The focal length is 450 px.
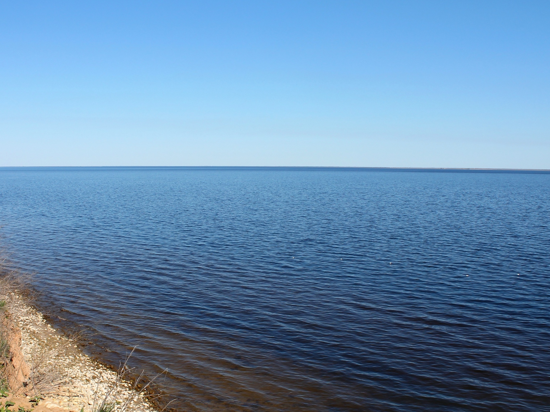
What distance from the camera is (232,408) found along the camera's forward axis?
14.3 m

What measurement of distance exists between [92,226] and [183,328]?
33.9m

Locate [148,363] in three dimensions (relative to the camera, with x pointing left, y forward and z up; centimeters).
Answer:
(484, 1690, -605)

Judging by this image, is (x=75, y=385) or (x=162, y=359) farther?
(x=162, y=359)

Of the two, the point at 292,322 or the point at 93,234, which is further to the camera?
the point at 93,234

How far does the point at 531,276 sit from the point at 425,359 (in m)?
16.4

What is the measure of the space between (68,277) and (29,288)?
9.74 feet

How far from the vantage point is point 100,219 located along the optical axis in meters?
55.5

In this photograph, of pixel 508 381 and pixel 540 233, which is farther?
pixel 540 233

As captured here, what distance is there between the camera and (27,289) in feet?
82.8

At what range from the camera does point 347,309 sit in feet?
77.2

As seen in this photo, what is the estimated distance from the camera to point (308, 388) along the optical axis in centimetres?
1574

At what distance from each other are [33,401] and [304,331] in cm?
1189

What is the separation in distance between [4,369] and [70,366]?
2745 millimetres

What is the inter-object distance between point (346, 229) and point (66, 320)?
3312 centimetres

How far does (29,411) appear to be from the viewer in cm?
1065

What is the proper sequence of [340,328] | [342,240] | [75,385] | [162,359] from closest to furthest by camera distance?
[75,385], [162,359], [340,328], [342,240]

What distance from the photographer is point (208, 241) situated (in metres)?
41.1

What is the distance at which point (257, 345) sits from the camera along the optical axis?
18.9 meters

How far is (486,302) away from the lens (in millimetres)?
24959

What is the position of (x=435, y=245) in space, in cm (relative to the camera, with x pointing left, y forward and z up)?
(-1421, 4041, -349)

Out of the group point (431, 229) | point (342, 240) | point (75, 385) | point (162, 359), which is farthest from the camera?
point (431, 229)

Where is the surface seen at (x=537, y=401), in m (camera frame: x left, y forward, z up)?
(-8.71, 15.38, -6.54)
